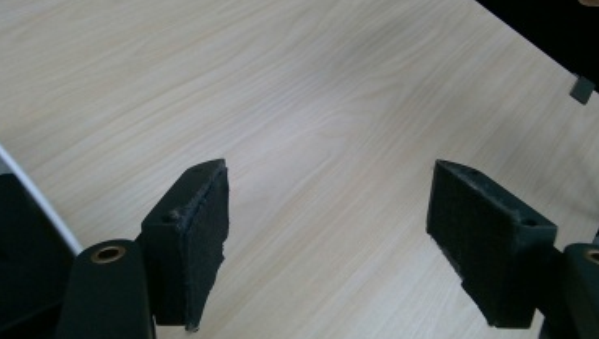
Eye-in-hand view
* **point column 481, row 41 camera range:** 435 mm
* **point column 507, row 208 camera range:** 73 mm
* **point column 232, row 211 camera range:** 277 mm
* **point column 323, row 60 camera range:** 366 mm
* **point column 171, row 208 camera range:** 74 mm
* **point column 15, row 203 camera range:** 159 mm
